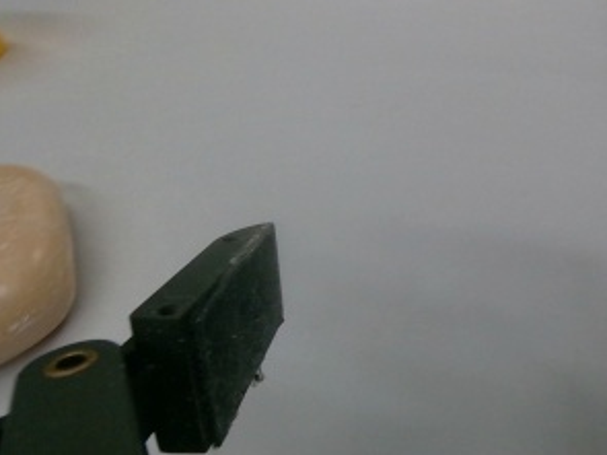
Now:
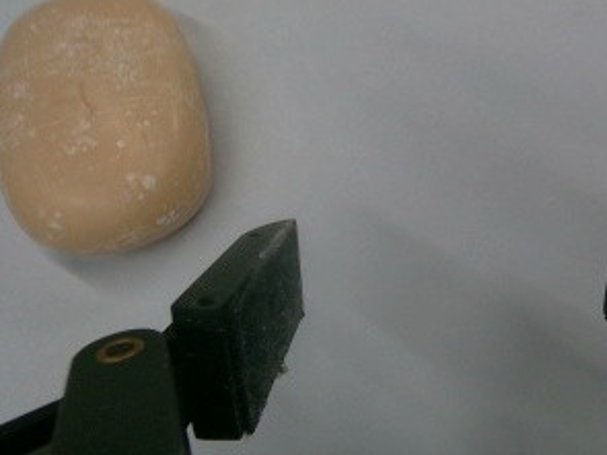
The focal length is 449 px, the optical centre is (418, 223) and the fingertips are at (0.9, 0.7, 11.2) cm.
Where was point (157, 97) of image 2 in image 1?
[19, 226]
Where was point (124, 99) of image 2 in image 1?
out of view
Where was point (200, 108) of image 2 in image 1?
[64, 232]
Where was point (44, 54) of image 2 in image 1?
out of view
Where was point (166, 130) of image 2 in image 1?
[25, 248]
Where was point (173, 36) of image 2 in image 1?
[45, 187]
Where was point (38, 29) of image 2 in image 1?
out of view
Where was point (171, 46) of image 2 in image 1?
[40, 192]
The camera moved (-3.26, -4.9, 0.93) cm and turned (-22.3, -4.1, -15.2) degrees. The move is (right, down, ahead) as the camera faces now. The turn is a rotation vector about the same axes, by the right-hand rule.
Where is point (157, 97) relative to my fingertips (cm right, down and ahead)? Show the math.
Match in image 1: (19, 226)
Lens distortion: small
Without the rotation = (19, 226) rotated by (22.3, 4.1, 15.2) degrees = (66, -62)
Parallax in y = -62 - 97 = -159 px
Pixels from centre = -62 - 223 = -285 px
Depth = (focal length * move down - pixels from centre * move ahead) / parallax = (449 * (-4.9) - (-285) * 0.93) / (-159) = (-2200.1 - (-265.05)) / (-159) = -1935.05 / (-159) = 12.2 cm
Right of the camera = (x - centre x) * depth / focal length = (157 - 418) * 12.2 / 449 = -7.1 cm
Down from the camera = (y - centre y) * depth / focal length = (97 - 223) * 12.2 / 449 = -3.4 cm
From the fingertips = (right, down, depth) - fingertips = (-7.1, -3.4, 12.2) - (0.9, 0.7, 11.2) = (-8.0, -4.1, 1.0) cm
Between the fingers? no
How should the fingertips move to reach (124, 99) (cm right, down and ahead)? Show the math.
Match in image 1: out of view, so can't triangulate
Depth by eye ≈ 11.9 cm
Right of the camera = (x - centre x) * depth / focal length = (124 - 418) * 11.9 / 449 = -7.8 cm
Down from the camera = (y - centre y) * depth / focal length = (99 - 223) * 11.9 / 449 = -3.3 cm
From the fingertips = (right, down, depth) - fingertips = (-7.8, -3.3, 11.9) - (0.9, 0.7, 11.2) = (-8.7, -4.0, 0.7) cm
Between the fingers? no
